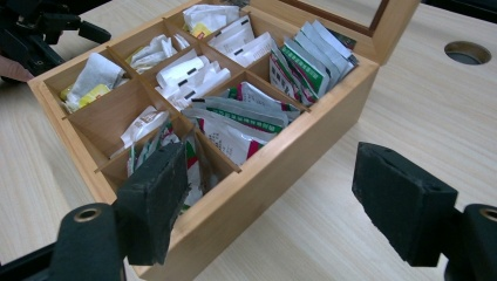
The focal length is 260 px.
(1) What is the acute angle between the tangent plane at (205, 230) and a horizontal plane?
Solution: 90°
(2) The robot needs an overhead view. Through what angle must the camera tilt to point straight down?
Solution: 36°
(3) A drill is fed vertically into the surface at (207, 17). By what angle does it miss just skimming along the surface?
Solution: 54°
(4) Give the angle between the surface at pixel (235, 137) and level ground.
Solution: 63°
